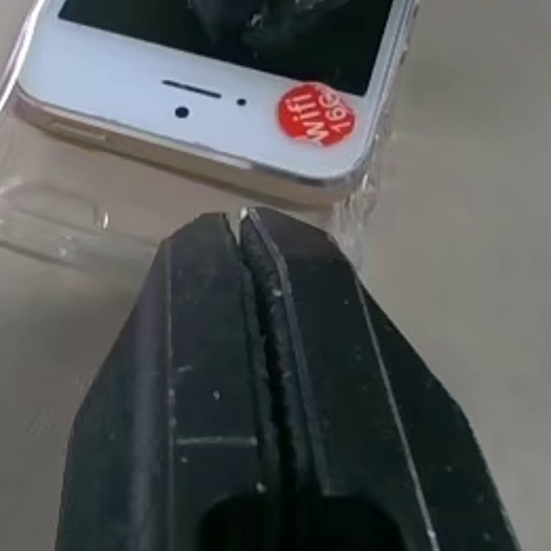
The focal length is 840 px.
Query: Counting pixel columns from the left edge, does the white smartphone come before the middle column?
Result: yes
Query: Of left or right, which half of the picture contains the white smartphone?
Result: left
